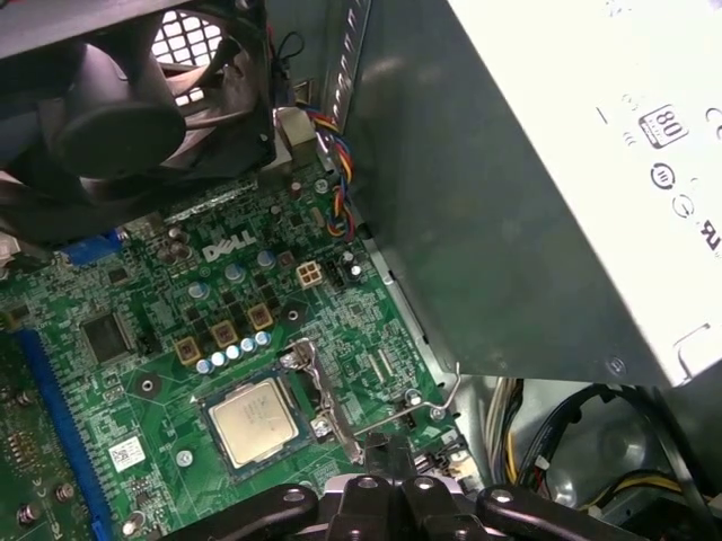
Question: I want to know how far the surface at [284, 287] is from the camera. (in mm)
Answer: Roughly 227 millimetres from the viewpoint.

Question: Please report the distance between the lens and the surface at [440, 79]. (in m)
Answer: Looks like 0.122 metres.

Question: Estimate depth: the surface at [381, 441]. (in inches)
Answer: Around 5.9 inches.

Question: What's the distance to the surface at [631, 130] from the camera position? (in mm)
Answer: Approximately 104 millimetres.

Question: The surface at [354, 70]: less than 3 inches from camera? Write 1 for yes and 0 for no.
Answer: 0

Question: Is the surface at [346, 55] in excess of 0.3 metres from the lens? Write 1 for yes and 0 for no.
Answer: 0

